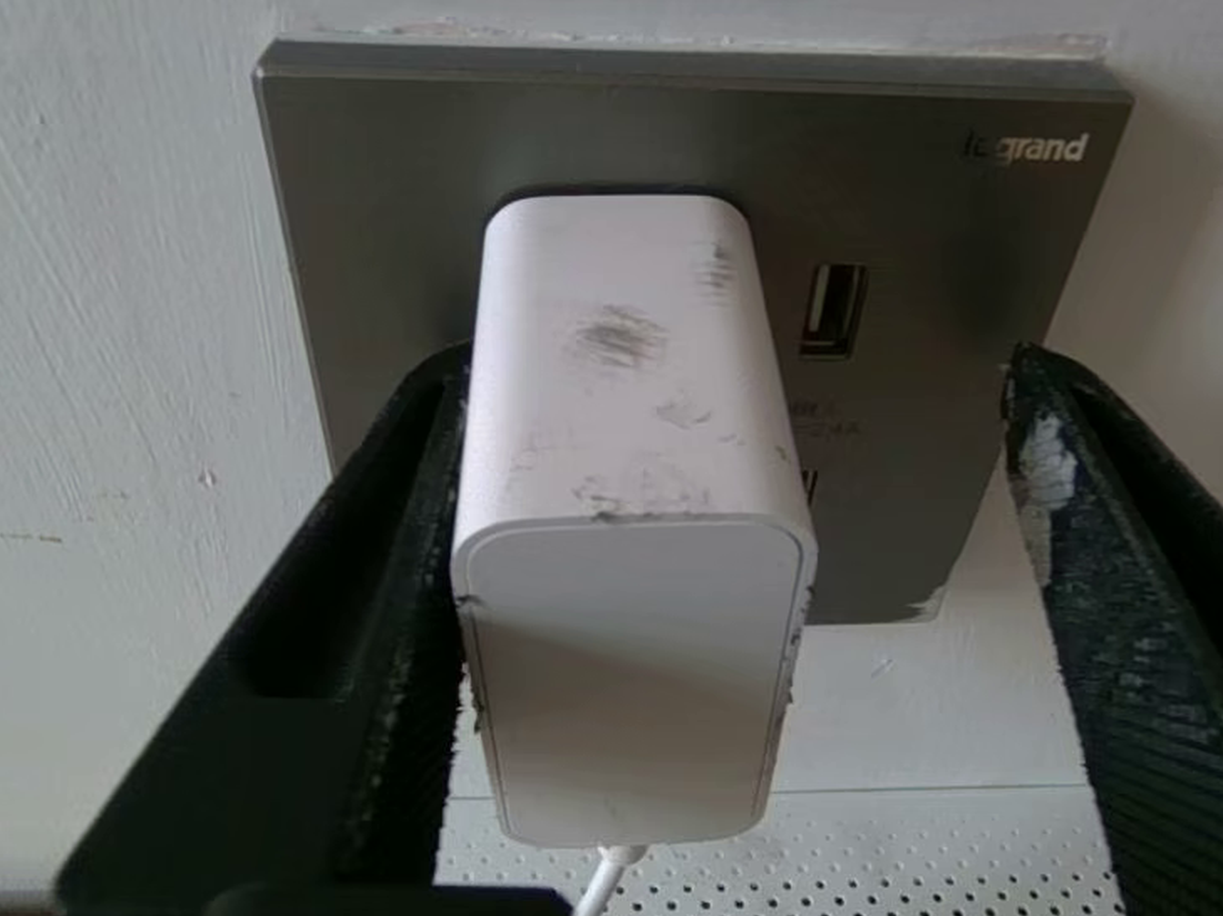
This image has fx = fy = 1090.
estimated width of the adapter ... 2.7 centimeters
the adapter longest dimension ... 6.6 centimeters
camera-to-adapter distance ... 8.1 centimeters
